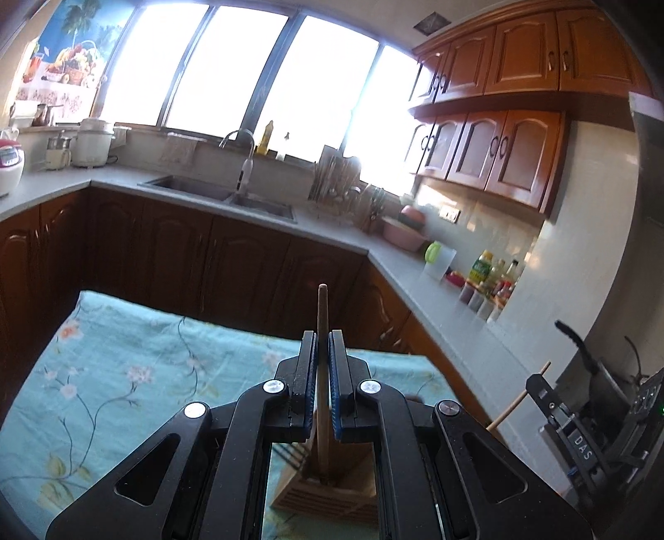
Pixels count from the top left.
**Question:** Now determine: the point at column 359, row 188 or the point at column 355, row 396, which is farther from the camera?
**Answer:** point at column 359, row 188

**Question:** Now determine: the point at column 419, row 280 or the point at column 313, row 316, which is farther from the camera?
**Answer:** point at column 313, row 316

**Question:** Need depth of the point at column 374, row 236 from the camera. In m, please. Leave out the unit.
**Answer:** 1.53

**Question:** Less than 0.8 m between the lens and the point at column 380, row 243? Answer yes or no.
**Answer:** No.

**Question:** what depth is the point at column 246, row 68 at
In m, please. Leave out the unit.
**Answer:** 1.29

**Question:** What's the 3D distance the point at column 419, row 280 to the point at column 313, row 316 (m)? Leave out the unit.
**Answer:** 0.55

